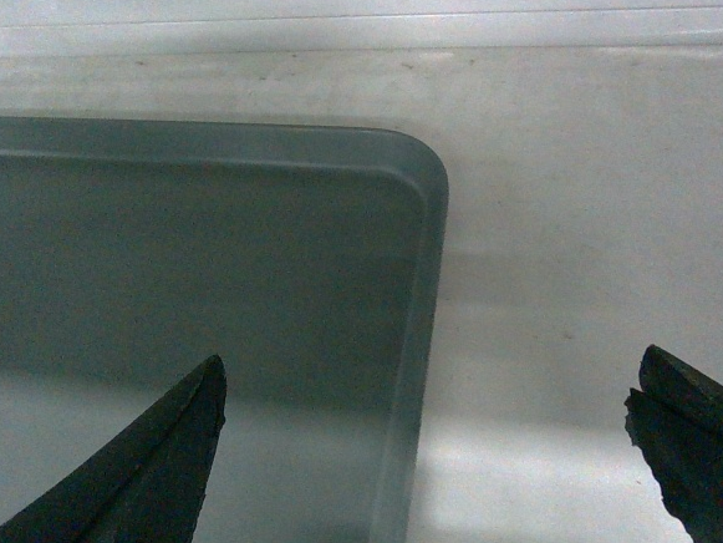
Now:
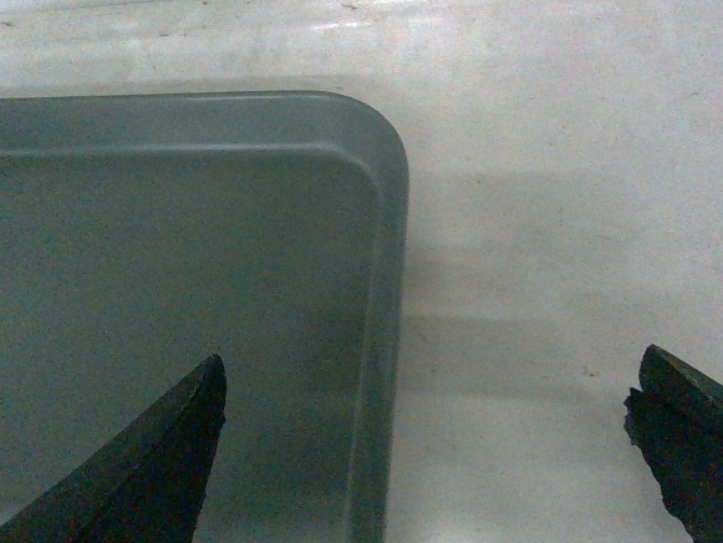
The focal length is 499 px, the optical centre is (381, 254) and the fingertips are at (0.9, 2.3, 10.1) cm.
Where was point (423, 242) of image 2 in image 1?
[453, 247]
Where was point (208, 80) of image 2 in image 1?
[296, 115]
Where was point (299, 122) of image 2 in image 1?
[368, 151]
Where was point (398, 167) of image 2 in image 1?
[440, 188]
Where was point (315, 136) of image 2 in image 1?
[380, 161]
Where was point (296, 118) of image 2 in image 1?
[367, 148]
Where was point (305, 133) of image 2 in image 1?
[372, 159]
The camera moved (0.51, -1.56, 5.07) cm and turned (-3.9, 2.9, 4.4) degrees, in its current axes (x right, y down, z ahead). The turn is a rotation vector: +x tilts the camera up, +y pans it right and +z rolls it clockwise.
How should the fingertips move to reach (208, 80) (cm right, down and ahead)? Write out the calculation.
Match in image 1: (296, 115)
Lens distortion: small
Without the rotation = (296, 115) rotated by (3.9, -2.9, -4.4) degrees = (256, 84)
Shift in x = 256 - 208 = 48 px
Pixels from centre = 256 - 381 = -125 px
Depth = (focal length × move right - pixels from centre × move ahead) / shift = (499 × 0.51 - (-125) × 5.07) / 48 = (254.49 - (-633.75)) / 48 = 888.24 / 48 = 18.5 cm
Right of the camera = (x - centre x) × depth / focal length = (208 - 381) × 18.5 / 499 = -6.4 cm
Down from the camera = (y - centre y) × depth / focal length = (80 - 254) × 18.5 / 499 = -6.5 cm
Offset = (right, down, depth) - fingertips = (-6.4, -6.5, 18.5) - (0.9, 2.3, 10.1) = (-7.3, -8.8, 8.4) cm
Is that point where the fingertips would close? no
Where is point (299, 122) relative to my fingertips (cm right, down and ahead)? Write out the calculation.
Match in image 1: (368, 151)
Lens distortion: small
Without the rotation = (368, 151) rotated by (3.9, -2.9, -4.4) degrees = (333, 117)
Shift in x = 333 - 299 = 34 px
Pixels from centre = 333 - 381 = -48 px
Depth = (focal length × move right - pixels from centre × move ahead) / shift = (499 × 0.51 - (-48) × 5.07) / 34 = (254.49 - (-243.36)) / 34 = 497.85 / 34 = 14.6 cm
Right of the camera = (x - centre x) × depth / focal length = (299 - 381) × 14.6 / 499 = -2.4 cm
Down from the camera = (y - centre y) × depth / focal length = (122 - 254) × 14.6 / 499 = -3.9 cm
Offset = (right, down, depth) - fingertips = (-2.4, -3.9, 14.6) - (0.9, 2.3, 10.1) = (-3.3, -6.2, 4.5) cm
Is that point where the fingertips would close? no
